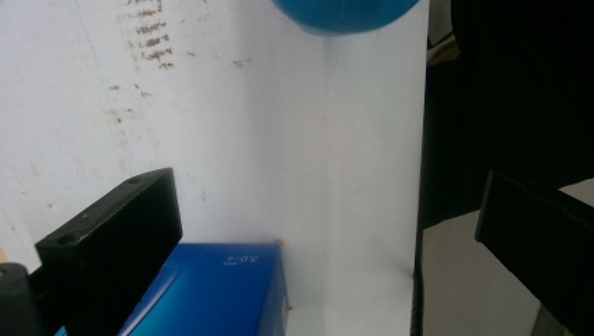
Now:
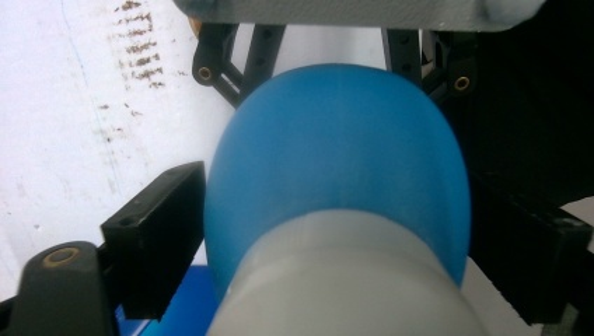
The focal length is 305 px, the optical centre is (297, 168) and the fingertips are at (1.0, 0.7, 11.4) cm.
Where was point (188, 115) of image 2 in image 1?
[197, 96]
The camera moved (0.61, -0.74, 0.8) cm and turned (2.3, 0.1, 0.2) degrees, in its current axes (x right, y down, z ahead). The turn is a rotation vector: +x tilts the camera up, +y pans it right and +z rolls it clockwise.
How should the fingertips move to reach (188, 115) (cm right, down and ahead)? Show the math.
Same point in image 1: (197, 96)
Lens distortion: small
Without the rotation = (197, 96) rotated by (-2.3, -0.1, -0.2) degrees = (197, 109)
Shift in x = 197 - 188 = 9 px, too small to triangulate
Estimated depth ≈ 28.1 cm
Right of the camera = (x - centre x) · depth / focal length = (188 - 297) · 28.1 / 305 = -10.0 cm
Down from the camera = (y - centre y) · depth / focal length = (115 - 168) · 28.1 / 305 = -4.9 cm
Offset = (right, down, depth) - fingertips = (-10.0, -4.9, 28.1) - (1.0, 0.7, 11.4) = (-11.0, -5.6, 16.7) cm
Is that point where the fingertips would close? no
